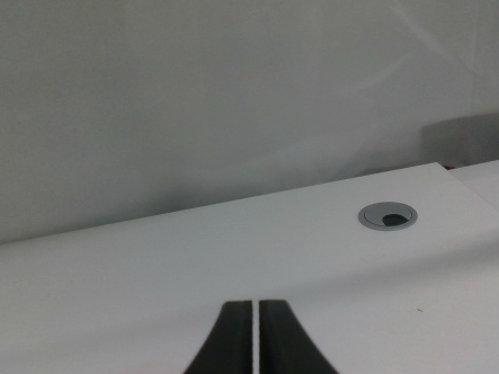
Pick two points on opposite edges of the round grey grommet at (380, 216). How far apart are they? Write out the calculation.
Physical size: about 5.7 cm
Endpoints: (358, 216), (417, 216)
Size in the image = 417 - 358 = 59 px
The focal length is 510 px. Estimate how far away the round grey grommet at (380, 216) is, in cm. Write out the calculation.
Depth = focal length * physical size / size in the image = 510 * 5.7 / 59 = 49.3 cm
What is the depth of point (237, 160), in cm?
60.8
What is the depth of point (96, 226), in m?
0.589
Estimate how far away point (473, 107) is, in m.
0.658
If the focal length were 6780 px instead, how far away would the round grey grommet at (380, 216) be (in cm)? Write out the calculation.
Depth = focal length * physical size / size in the image = 6780 * 5.7 / 59 = 655.0 cm
